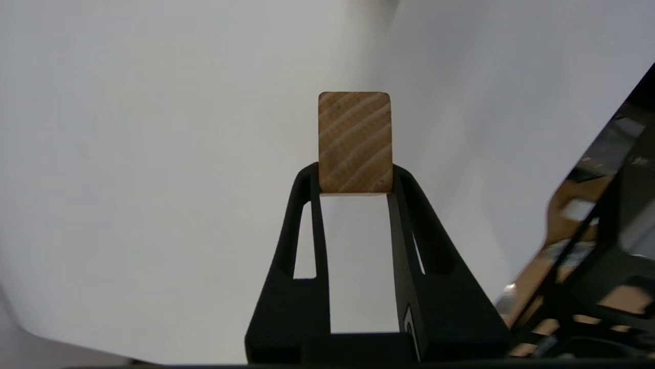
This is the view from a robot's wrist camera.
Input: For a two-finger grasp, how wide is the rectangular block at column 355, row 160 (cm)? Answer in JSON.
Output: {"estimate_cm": 2.4}
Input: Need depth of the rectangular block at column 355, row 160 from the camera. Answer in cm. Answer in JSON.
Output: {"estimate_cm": 10.8}
